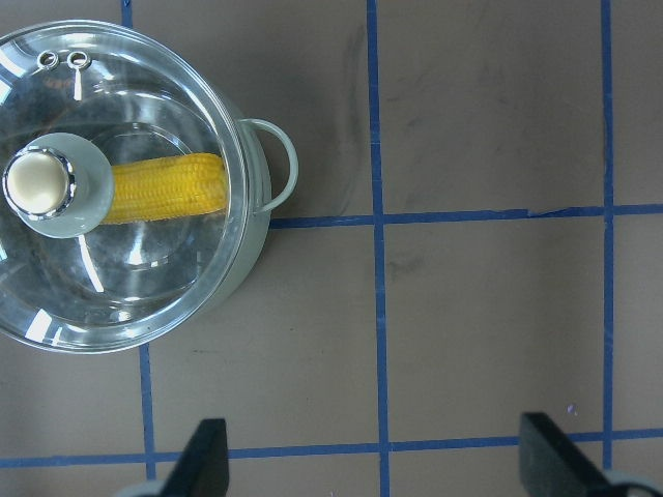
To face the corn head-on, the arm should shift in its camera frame up.
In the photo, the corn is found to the left of the gripper.
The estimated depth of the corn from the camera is 39 cm.
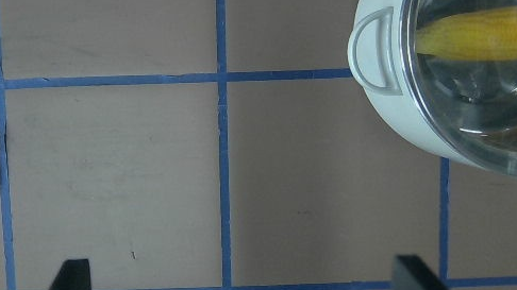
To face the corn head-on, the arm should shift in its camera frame up.
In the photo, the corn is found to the right of the gripper.
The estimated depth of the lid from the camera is 45 cm.
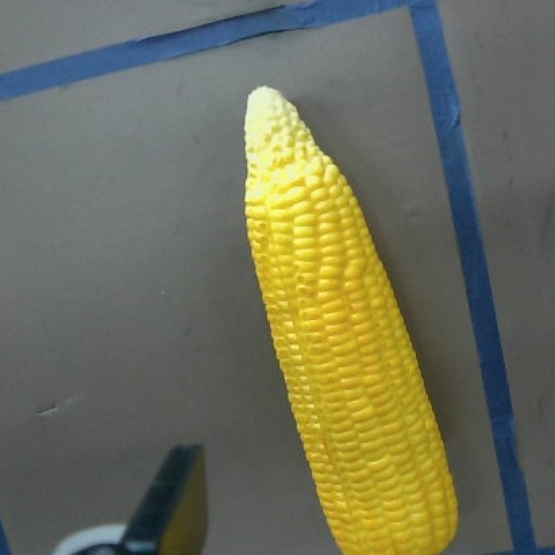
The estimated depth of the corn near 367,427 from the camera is 22 cm.
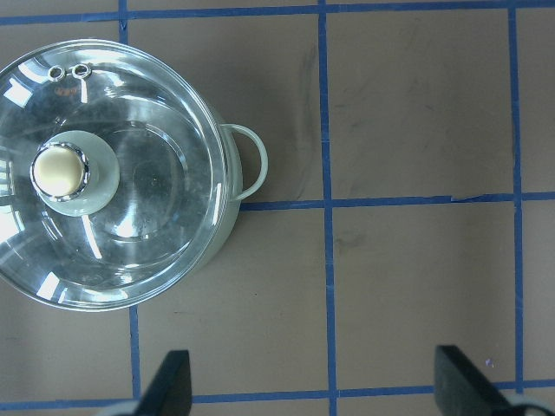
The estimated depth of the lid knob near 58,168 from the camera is 30 cm.
